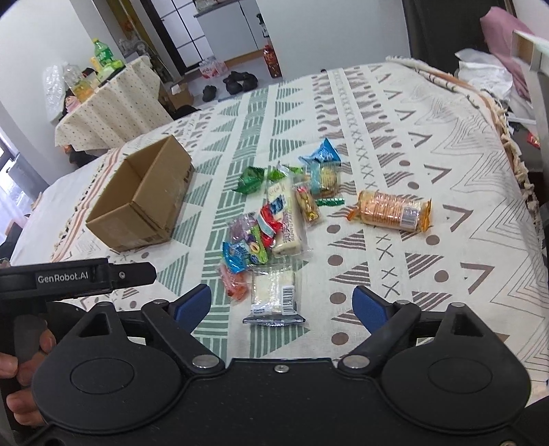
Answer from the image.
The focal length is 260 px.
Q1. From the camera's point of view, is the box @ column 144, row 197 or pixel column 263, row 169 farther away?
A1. Pixel column 263, row 169

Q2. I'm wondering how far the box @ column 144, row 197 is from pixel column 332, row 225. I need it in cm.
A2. 27.9cm

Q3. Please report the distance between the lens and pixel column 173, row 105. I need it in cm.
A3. 191.5cm

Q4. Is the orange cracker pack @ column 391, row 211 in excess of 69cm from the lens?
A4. No

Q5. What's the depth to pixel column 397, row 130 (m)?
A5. 0.393m

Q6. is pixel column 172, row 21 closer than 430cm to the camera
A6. Yes

